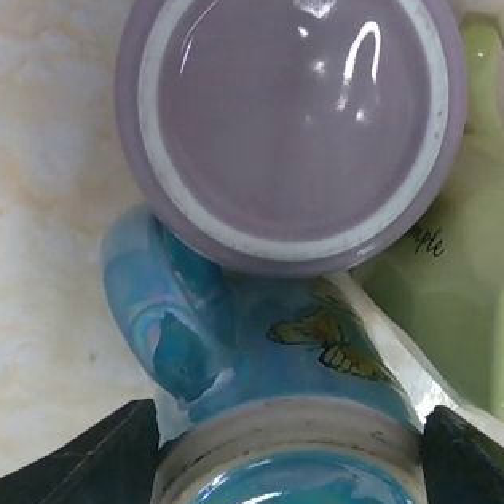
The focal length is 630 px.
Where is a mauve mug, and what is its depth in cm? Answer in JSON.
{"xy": [291, 90], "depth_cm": 13.7}
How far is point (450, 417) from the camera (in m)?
0.13
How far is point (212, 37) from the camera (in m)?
0.13
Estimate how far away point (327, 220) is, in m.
0.15
